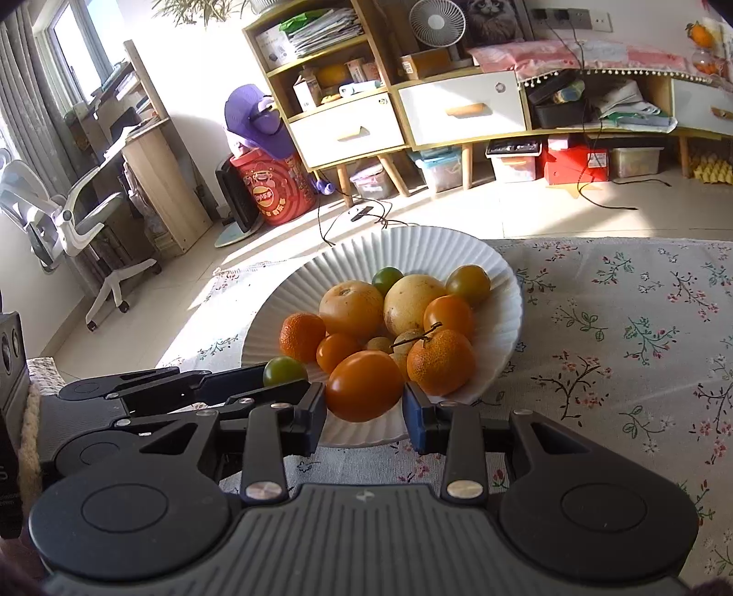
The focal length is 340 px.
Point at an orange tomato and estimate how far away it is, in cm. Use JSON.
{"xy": [365, 385], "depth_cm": 12.5}
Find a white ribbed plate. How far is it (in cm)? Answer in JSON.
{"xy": [413, 249], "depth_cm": 29.3}
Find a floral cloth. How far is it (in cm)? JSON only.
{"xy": [624, 350], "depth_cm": 18.1}
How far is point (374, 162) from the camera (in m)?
1.126
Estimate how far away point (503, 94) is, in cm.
77.3
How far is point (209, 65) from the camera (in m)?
1.115
